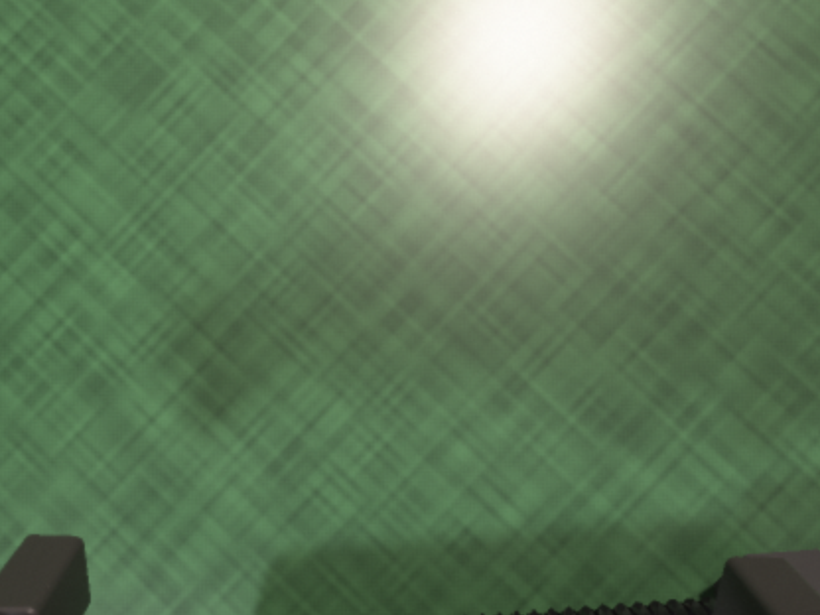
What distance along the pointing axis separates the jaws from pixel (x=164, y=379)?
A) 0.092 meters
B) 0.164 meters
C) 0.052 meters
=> C) 0.052 meters
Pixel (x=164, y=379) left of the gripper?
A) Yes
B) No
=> A) Yes
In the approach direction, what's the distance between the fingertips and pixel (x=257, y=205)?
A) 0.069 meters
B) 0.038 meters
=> A) 0.069 meters
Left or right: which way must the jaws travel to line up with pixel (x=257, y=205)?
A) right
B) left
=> B) left
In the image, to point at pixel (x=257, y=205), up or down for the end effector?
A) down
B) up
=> B) up
